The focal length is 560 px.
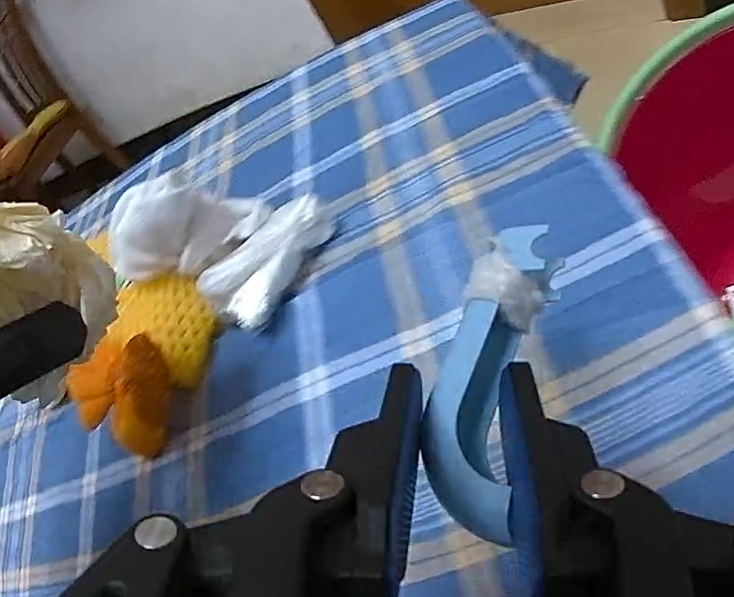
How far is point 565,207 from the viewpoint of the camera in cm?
21.9

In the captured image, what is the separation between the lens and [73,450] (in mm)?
287

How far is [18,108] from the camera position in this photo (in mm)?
1742

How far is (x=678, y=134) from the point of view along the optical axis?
30.2 centimetres

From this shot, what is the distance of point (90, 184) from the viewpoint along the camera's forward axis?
210.8 cm

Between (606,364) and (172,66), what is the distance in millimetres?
1797

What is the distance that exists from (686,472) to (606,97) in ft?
3.629

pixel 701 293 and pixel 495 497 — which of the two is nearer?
pixel 495 497

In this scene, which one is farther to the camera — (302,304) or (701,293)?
(302,304)

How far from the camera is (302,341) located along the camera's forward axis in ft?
0.812

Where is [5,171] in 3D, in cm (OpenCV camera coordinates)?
(-119.0, -36.3, 148.9)

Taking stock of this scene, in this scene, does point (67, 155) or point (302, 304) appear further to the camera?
point (67, 155)

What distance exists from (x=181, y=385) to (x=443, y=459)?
188mm

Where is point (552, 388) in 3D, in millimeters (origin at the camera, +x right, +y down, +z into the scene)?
(61, 31, 177)

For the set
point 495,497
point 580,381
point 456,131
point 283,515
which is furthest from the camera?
point 456,131

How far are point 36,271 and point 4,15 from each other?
196.5cm

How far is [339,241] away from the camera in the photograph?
27.6 centimetres

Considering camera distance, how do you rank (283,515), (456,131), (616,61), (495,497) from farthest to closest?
(616,61) → (456,131) → (495,497) → (283,515)

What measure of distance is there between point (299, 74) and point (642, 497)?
0.433 m

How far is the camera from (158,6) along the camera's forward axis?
1437 mm

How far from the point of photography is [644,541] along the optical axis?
63 mm

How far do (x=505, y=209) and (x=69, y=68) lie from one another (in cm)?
203.5

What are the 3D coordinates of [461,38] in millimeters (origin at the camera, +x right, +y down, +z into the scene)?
(62, -180, 351)
